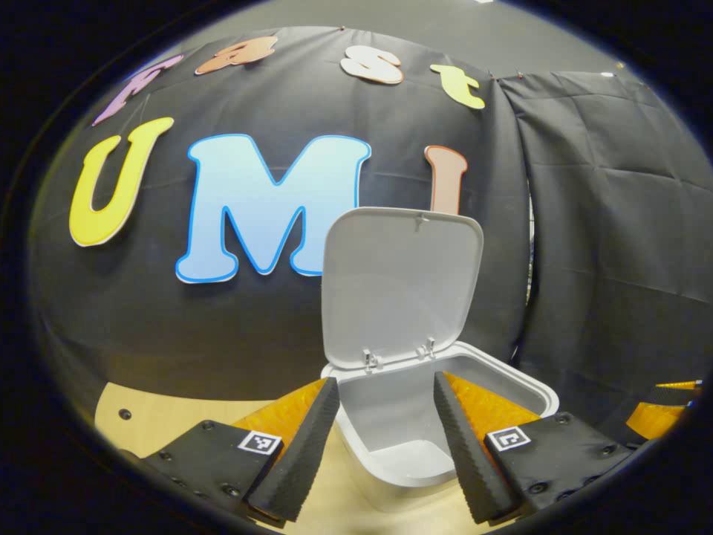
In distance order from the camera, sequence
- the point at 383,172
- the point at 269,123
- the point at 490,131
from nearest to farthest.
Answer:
the point at 269,123 → the point at 383,172 → the point at 490,131

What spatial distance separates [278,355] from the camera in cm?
48.8

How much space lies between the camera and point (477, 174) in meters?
0.625

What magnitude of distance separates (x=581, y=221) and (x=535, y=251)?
189 millimetres

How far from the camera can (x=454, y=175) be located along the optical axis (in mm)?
578

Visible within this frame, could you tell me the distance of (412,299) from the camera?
277 mm

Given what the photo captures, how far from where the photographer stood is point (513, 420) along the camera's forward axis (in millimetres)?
65

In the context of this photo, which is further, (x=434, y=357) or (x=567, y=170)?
(x=567, y=170)

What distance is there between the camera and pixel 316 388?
12.3cm

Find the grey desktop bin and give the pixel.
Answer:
(420,438)

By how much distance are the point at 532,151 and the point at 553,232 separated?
1.056 feet

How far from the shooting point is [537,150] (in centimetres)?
51.2

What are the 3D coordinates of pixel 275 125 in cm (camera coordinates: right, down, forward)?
(-18.2, -34.2, 40.5)

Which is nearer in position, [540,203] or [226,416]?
[226,416]

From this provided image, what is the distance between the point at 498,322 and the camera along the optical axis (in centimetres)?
62.7

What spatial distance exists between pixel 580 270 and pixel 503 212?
1.005 feet

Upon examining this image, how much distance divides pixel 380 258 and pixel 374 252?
11 millimetres

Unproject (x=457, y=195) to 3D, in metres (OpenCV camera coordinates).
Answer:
(0.274, -0.230, 0.592)
